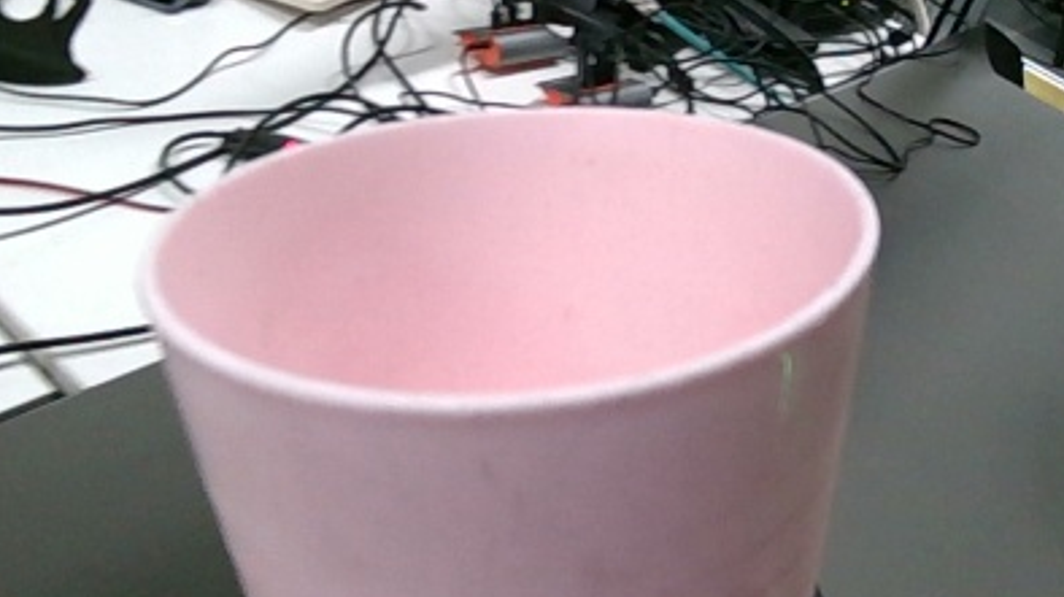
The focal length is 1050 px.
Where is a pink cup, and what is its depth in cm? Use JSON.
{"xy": [511, 366], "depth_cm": 14.4}
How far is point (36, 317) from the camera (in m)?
0.56
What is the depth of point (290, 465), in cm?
7.9
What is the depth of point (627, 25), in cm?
102.8
